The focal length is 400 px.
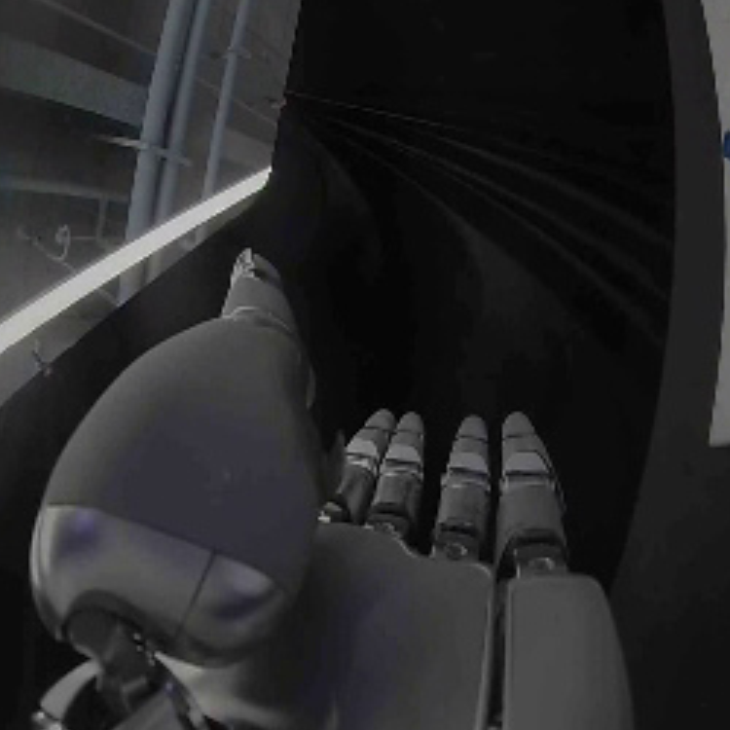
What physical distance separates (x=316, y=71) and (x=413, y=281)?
2.658ft

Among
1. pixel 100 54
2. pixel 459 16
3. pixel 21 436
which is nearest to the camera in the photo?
pixel 21 436

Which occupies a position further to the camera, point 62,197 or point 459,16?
point 62,197

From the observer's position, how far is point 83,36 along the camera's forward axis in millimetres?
1419

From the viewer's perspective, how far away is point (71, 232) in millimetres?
1794

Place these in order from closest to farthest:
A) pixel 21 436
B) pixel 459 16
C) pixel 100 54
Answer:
pixel 21 436
pixel 459 16
pixel 100 54

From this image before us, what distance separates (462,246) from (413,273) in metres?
0.139

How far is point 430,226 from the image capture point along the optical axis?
3.464ft

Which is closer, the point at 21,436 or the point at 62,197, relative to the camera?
the point at 21,436

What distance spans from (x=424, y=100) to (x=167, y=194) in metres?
1.455

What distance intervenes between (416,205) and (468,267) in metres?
0.233

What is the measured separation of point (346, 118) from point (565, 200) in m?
0.778

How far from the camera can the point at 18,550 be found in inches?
21.90

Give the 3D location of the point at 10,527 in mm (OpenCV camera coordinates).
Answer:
(-684, 296, 577)

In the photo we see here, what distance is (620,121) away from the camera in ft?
2.680

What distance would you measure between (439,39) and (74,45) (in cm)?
184.3

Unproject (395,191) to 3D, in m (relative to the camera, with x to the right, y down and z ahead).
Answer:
(0.099, -0.408, 1.143)

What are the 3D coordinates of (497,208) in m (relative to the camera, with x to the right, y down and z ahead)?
(0.354, -0.312, 0.989)

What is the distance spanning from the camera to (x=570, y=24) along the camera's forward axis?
2.687ft

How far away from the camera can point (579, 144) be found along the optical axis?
2.980ft

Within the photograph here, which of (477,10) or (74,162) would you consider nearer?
(477,10)

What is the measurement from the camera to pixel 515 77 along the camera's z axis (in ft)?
3.170

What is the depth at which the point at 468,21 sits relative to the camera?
3.219 feet
